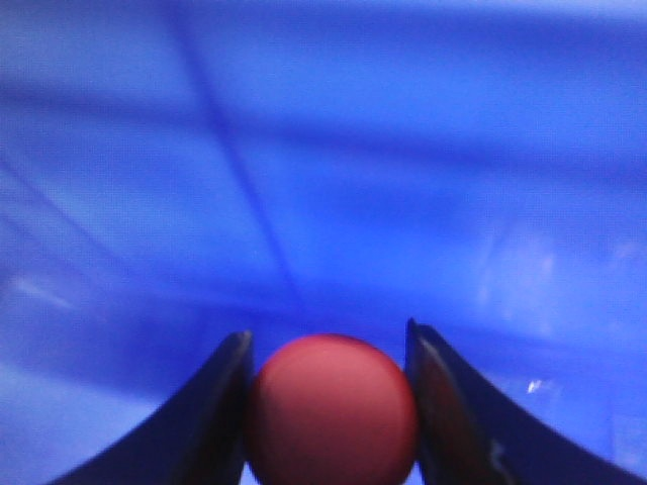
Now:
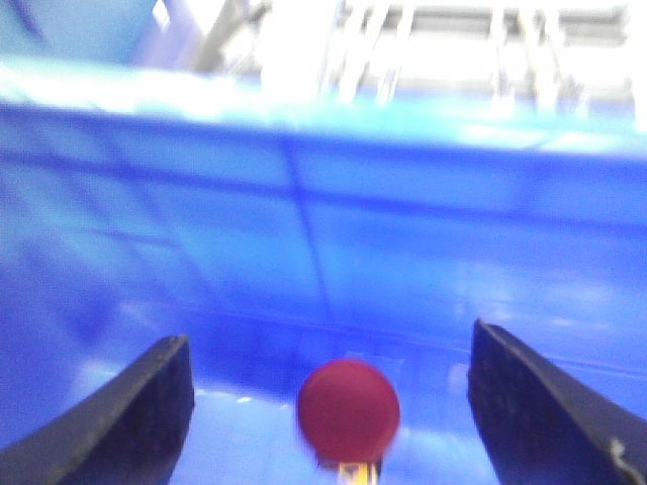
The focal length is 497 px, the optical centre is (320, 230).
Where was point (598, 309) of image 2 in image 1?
out of view
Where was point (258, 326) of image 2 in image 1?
[204, 313]
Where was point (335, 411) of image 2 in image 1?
out of view
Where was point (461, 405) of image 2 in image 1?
hidden
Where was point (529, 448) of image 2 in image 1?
on the gripper
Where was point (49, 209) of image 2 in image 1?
out of view
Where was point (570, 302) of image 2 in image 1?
out of view
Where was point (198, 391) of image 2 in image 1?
[118, 404]
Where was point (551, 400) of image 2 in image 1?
on the gripper
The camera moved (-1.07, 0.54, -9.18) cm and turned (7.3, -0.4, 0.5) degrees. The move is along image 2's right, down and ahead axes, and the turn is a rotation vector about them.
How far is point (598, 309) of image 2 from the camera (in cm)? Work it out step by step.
Same point in image 1: out of view, so can't triangulate
Depth: about 21.8 cm
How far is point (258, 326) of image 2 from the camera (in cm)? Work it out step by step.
Same point in image 1: (204, 313)
Lens distortion: small
With the camera's turn undone = (204, 313) rotated by (-7.3, 0.4, -0.5) degrees = (205, 381)
Disparity in y = 381 - 326 = 55 px
Pixels from centre = 381 - 230 = 151 px
Depth = (focal length * move down - pixels from centre * move ahead) / disparity = (497 * 0.54 - 151 * (-9.18)) / 55 = (268.38 - (-1386.18)) / 55 = 1654.56 / 55 = 30.1 cm
